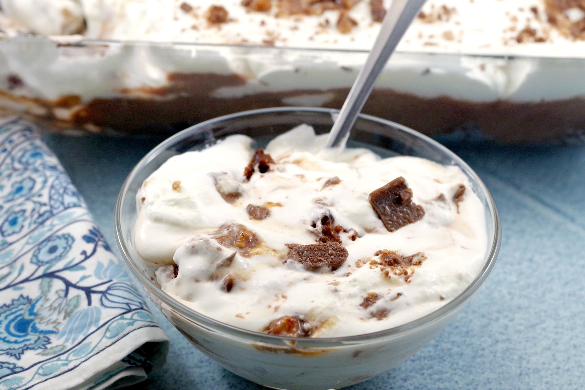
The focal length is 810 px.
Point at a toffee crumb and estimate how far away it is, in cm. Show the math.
Location: (318, 256)
Endpoints: (286, 256), (348, 254)
Apparent size = √((348 - 286)² + (256 - 254)²) = 62 px
True size ≈ 2.1 cm
Depth = focal length × true size / apparent size = 810 × 2.1 / 62 = 27.4 cm
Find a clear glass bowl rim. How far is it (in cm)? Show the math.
Location: (324, 340)
Endpoints: (117, 235), (494, 258)
Apparent size = √((494 - 117)² + (258 - 235)²) = 378 px
True size ≈ 12.1 cm
Depth = focal length × true size / apparent size = 810 × 12.1 / 378 = 25.9 cm
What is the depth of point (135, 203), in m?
0.317
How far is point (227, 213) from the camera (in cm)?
29.2
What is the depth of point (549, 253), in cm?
38.4
